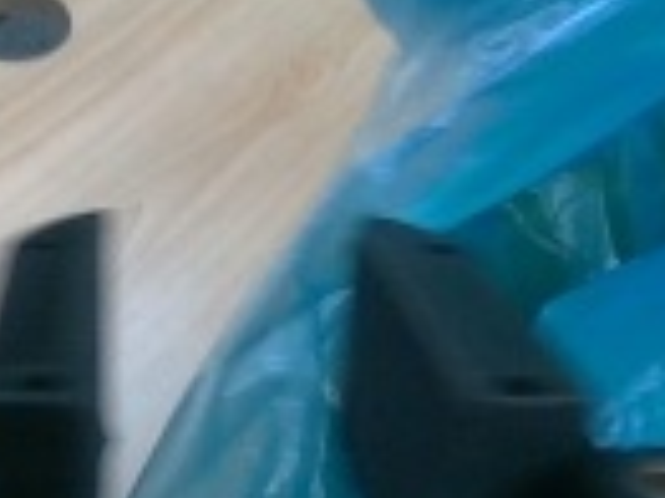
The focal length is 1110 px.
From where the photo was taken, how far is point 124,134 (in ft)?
1.39

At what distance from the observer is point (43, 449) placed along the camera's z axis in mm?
76

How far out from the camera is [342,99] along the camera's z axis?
0.46 meters

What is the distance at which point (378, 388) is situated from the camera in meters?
0.10

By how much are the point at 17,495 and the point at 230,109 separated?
378 mm

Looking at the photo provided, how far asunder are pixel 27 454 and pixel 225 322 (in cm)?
30.5

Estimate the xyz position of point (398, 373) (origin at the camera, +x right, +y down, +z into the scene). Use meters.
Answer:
(0.005, 0.010, 0.091)

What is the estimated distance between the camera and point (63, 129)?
0.42 metres

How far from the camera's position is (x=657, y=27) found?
151 mm

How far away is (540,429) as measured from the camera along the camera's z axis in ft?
0.26

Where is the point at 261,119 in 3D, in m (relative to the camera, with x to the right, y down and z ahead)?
(-0.030, -0.052, 0.446)

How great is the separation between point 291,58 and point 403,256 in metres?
0.38

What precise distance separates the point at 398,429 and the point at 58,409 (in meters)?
0.03

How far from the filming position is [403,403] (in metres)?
0.09

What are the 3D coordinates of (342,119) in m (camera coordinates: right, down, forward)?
(0.002, -0.052, 0.455)

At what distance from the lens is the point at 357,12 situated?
49.9 centimetres
